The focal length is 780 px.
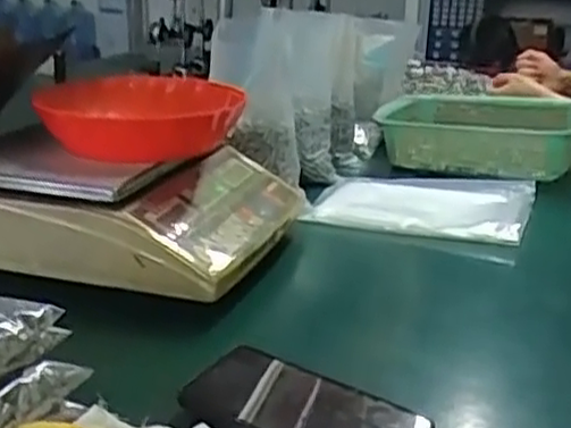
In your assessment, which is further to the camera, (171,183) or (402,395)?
(171,183)

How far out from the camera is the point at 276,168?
3.109 feet

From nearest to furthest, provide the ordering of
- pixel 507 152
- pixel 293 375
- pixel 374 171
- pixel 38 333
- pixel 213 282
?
pixel 38 333 → pixel 293 375 → pixel 213 282 → pixel 507 152 → pixel 374 171

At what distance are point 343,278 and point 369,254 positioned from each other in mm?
58

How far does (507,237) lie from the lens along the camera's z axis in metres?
0.842

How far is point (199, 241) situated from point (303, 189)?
13.00 inches

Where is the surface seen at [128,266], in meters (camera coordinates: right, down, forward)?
(-0.136, 0.045, 0.675)

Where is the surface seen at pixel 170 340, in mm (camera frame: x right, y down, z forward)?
(-109, 120, 739)

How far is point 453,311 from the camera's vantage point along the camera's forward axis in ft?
2.261

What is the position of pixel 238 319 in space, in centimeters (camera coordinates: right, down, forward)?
(-4.5, 10.1, 74.3)

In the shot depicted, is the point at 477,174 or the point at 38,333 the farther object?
the point at 477,174

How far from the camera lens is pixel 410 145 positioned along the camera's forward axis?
107.3cm

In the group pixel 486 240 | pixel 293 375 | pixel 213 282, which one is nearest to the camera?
pixel 293 375

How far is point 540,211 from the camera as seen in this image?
3.247 ft

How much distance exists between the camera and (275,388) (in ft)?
1.778

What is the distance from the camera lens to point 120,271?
2.231ft

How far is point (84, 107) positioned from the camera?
859 millimetres

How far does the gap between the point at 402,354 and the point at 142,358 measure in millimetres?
262

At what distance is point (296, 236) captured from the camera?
2.892 feet

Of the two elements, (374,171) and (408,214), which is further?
(374,171)

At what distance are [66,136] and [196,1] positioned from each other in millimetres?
872

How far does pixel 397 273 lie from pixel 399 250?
0.041 metres

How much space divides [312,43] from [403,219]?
263 millimetres
